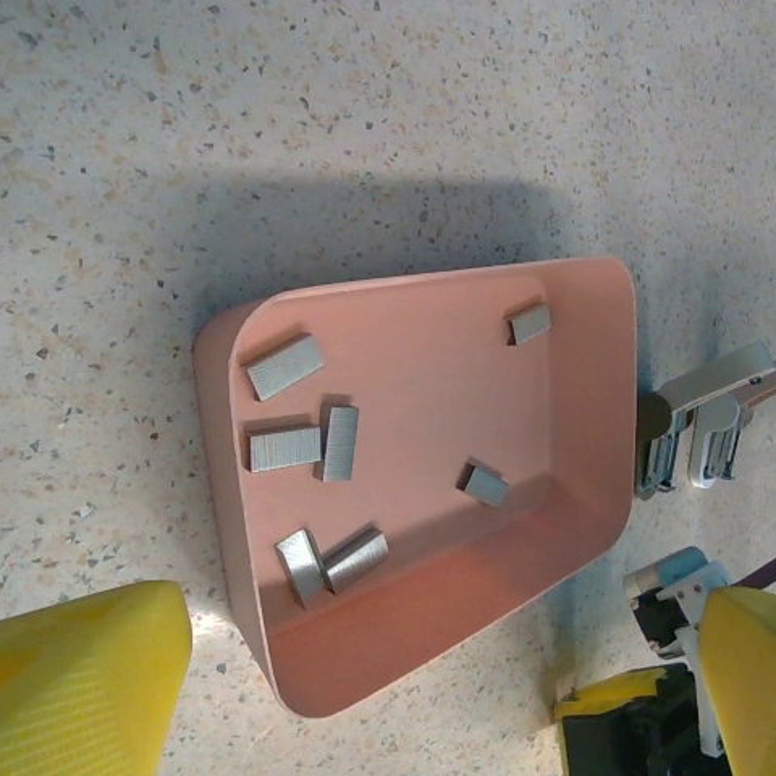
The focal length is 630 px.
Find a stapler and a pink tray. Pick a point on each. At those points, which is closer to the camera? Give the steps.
Stapler: at (708, 424), depth ≈ 40.3 cm
Pink tray: at (595, 403), depth ≈ 28.8 cm
Depths: 28.8 < 40.3
Closer: pink tray
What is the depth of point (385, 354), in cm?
23.7
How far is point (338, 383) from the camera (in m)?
0.23
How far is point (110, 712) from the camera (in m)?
0.07
